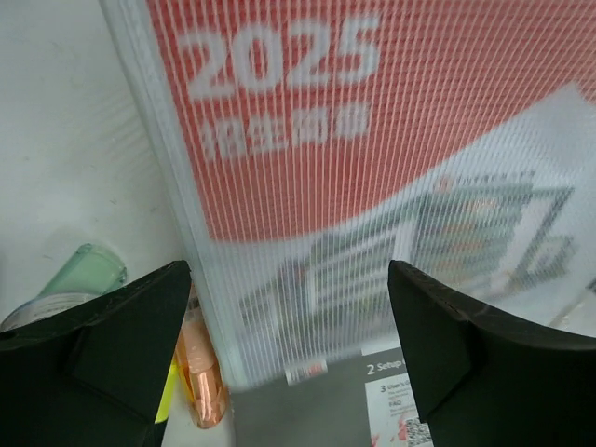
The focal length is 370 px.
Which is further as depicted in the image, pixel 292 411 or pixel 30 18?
pixel 292 411

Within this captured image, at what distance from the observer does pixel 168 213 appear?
20.2cm

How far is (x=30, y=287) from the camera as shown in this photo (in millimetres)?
185

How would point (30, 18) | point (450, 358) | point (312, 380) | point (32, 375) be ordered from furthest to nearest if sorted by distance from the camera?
point (312, 380) → point (30, 18) → point (450, 358) → point (32, 375)

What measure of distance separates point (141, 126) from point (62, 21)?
60 millimetres

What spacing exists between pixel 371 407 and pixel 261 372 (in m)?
0.084

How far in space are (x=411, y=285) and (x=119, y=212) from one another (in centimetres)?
15.6

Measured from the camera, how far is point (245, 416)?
220 mm

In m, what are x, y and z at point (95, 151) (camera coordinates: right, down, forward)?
(-0.107, -0.040, 0.189)

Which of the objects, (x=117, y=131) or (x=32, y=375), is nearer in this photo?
(x=32, y=375)

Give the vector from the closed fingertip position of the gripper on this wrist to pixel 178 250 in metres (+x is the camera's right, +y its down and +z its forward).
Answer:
(-0.063, -0.004, 0.056)

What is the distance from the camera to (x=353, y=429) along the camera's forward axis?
9.36 inches

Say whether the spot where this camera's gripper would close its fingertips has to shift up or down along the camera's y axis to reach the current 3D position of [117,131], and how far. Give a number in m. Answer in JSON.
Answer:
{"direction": "up", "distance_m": 0.067}

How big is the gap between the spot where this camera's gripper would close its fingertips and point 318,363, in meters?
0.097

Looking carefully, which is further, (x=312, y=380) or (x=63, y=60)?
(x=312, y=380)

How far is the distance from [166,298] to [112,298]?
0.96 inches

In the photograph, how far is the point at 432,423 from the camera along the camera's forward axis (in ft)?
0.328

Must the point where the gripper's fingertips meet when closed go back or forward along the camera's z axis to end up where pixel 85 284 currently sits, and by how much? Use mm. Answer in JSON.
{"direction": "forward", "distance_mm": 36}

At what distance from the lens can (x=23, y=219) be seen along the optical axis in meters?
0.182

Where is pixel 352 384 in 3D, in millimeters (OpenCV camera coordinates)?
(33, 99, 232)

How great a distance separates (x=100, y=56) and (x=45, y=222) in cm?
9.0

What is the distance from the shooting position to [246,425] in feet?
0.728

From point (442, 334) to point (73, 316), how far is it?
9.2cm

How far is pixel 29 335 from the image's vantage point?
7.5cm

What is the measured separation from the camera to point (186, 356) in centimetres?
19.9

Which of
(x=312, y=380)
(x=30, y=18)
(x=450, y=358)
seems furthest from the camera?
(x=312, y=380)

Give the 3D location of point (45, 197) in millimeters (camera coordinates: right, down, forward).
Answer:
(-130, -16, 184)
